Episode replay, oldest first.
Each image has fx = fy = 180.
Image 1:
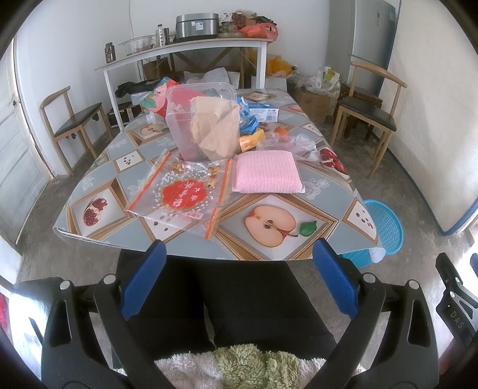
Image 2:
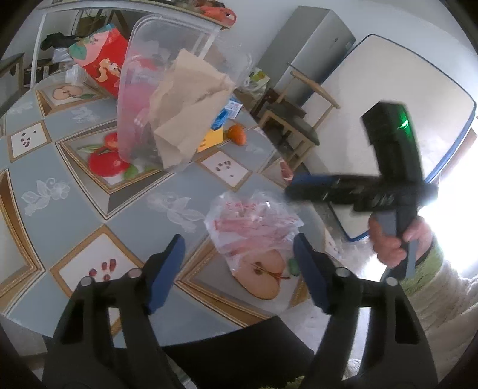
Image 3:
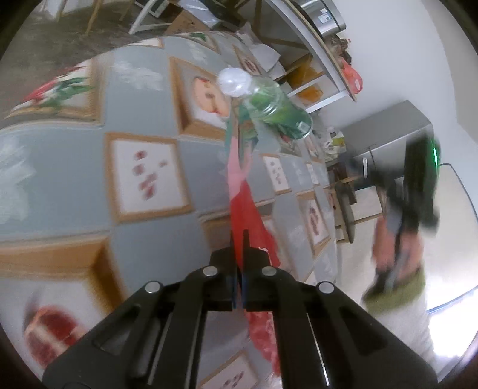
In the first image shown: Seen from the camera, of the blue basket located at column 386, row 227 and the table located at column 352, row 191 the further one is the blue basket.
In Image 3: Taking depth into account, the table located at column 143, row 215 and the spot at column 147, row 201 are 0.01 meters apart.
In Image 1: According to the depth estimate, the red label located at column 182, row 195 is 0.28 meters from the camera.
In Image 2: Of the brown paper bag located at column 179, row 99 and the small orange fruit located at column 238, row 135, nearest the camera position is the brown paper bag.
